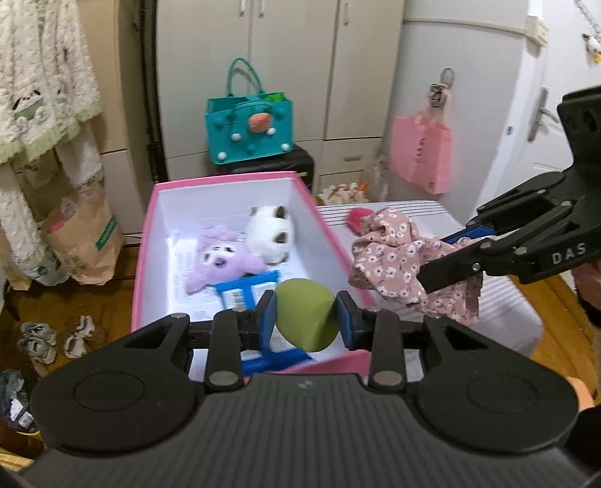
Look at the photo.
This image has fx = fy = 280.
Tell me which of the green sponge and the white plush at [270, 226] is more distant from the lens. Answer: white plush
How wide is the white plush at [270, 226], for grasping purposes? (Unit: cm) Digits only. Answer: 7
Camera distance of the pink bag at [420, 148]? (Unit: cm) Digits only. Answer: 104
